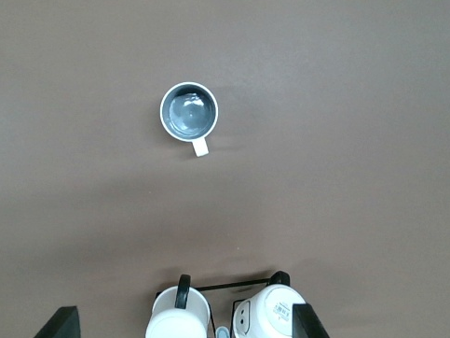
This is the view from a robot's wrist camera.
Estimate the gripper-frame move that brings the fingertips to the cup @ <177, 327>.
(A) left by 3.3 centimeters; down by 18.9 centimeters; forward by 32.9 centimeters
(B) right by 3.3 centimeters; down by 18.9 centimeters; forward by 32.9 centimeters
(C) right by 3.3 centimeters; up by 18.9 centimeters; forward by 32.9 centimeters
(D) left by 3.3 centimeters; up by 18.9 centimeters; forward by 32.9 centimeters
A
